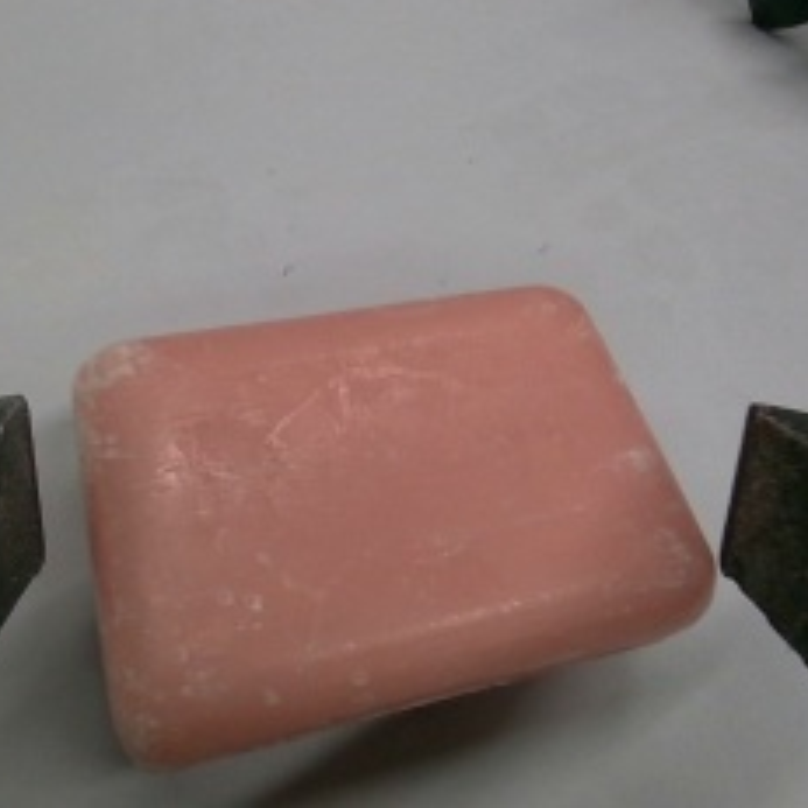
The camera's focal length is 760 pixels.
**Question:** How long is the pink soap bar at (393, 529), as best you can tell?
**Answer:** 7.2 cm.

